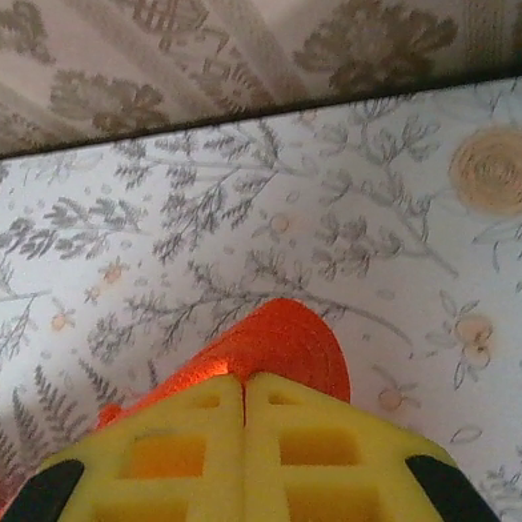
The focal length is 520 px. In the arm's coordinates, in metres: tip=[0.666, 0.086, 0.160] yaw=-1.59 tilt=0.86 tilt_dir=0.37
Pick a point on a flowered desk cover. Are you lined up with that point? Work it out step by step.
Flowered desk cover: at (468, 229)
Spot straight below the gripper: (376, 389)
Offset right in the image: about 0.044 m
Offset up in the image: about 0.060 m
Image right, in the arm's axes = (cos(yaw), sin(yaw)) = (cos(-1.59), sin(-1.59)) = (-0.019, -1.000)
Image up, in the arm's axes = (-sin(yaw), cos(yaw)) = (1.000, -0.019)
Move = offset right * image right + offset up * image up = 0.044 * (-0.019, -1.000) + 0.060 * (1.000, -0.019) = (0.059, -0.045) m
Target = tip + move = (0.666, 0.086) + (0.059, -0.045) = (0.725, 0.041) m
Length of the move = sqrt(0.059^2 + (-0.045)^2) = 0.074 m
Lined up (within 0.02 m)? 0.074 >= 0.02, so no
